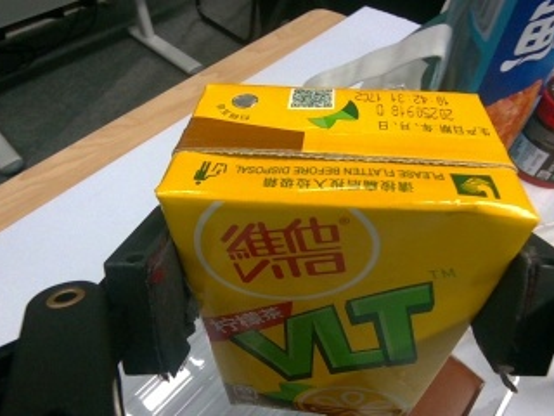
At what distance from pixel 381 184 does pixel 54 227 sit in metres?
0.317

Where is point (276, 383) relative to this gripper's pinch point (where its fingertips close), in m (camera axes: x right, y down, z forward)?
(-0.013, 0.047, 0.004)

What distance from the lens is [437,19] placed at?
0.222 meters

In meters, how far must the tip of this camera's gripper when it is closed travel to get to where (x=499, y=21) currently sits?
0.163

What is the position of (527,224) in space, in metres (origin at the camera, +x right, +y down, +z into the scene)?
(0.044, 0.003, 0.065)

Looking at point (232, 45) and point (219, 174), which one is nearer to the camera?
point (219, 174)

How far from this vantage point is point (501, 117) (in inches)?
9.76

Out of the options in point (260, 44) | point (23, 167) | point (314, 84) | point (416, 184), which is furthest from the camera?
point (23, 167)

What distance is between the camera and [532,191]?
12.63 inches

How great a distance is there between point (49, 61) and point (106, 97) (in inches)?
16.03

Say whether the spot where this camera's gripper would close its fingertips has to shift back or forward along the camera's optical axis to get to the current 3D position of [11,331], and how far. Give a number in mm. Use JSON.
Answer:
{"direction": "forward", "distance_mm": 146}

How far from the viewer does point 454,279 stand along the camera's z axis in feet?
0.248

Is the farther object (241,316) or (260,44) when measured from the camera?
(260,44)

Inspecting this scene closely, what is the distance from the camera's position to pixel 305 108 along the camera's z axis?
0.087 metres

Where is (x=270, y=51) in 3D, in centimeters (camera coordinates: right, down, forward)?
(-0.8, -20.8, 50.0)

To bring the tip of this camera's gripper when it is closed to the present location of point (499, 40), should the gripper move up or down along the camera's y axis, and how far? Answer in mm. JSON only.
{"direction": "up", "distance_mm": 97}

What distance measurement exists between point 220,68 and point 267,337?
447 millimetres

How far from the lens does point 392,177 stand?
0.231ft

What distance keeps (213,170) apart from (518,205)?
56mm

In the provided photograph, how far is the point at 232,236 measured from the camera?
7.4 cm

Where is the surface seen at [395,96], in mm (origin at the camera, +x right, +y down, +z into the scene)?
(29, -27, 90)

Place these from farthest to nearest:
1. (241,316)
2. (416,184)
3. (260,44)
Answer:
(260,44) → (241,316) → (416,184)

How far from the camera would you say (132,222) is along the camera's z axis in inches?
12.37

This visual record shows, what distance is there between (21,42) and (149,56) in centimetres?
59.2

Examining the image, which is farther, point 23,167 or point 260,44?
point 23,167

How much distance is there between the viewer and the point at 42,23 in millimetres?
1766

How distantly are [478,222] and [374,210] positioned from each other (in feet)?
0.061
